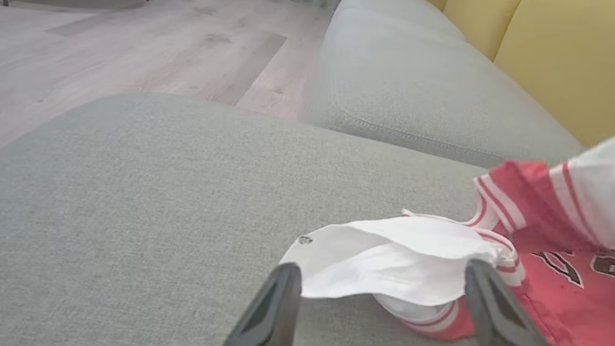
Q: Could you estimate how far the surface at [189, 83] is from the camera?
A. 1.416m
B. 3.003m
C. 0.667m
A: A
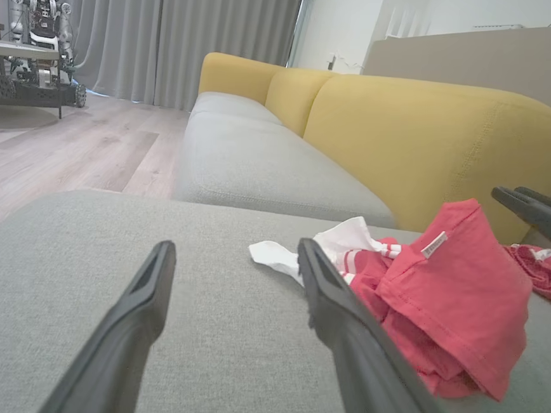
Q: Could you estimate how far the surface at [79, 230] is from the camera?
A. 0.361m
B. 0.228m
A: A
